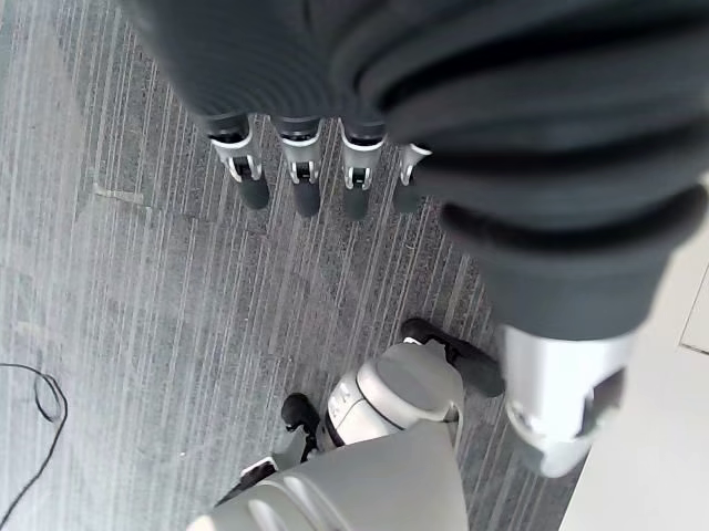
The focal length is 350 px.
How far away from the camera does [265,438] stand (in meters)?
0.690

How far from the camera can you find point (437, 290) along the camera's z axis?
574 millimetres

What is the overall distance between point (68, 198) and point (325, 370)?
609 mm

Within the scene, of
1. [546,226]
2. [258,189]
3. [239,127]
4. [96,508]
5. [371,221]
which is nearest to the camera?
[546,226]

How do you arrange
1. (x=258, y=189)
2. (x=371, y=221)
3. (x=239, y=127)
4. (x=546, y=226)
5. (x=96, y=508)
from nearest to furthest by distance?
(x=546, y=226), (x=239, y=127), (x=258, y=189), (x=371, y=221), (x=96, y=508)

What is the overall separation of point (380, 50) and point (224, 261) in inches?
25.54

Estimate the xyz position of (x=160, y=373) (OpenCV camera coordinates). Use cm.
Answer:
(-41.2, 17.9, 71.1)

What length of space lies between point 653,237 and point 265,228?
2.036 ft

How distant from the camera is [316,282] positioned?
24.23 inches

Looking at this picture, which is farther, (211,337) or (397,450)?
(211,337)

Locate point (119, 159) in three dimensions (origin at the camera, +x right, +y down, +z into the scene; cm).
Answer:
(-45.3, -23.7, 64.9)

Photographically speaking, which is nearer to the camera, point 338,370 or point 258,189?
point 258,189

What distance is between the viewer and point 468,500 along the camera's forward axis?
65.2 cm

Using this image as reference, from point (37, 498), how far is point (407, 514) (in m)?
1.115

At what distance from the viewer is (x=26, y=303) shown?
745 mm

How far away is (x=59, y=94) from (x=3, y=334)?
1.770ft

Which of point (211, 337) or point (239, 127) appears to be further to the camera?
point (211, 337)

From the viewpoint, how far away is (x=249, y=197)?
0.558 ft

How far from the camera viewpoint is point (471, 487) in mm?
648

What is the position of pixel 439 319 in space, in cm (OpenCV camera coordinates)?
(13.0, 5.6, 57.8)

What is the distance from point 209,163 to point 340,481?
0.611 metres

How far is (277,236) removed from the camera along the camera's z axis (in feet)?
2.020

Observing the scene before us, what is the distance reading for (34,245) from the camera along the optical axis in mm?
716
